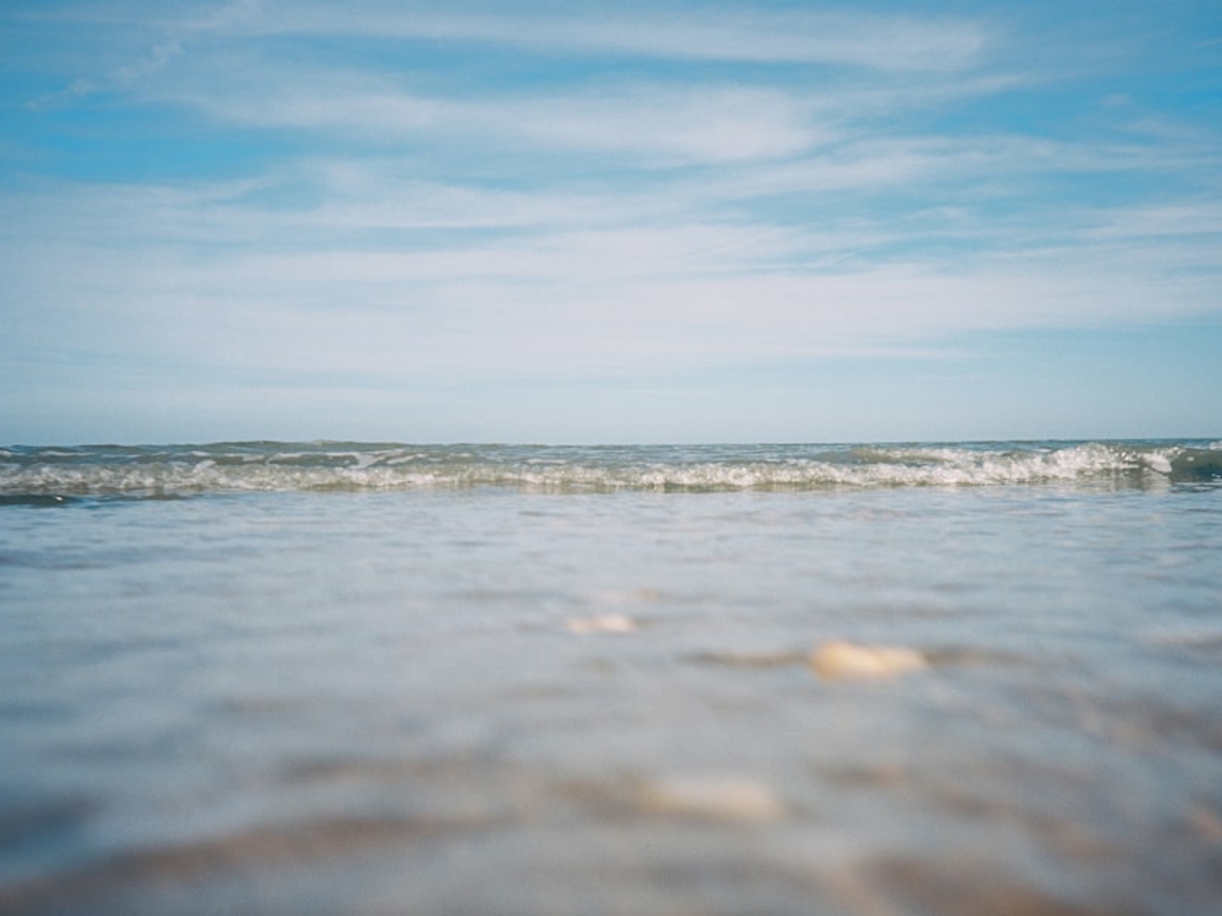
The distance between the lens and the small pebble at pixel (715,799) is 0.25 m.
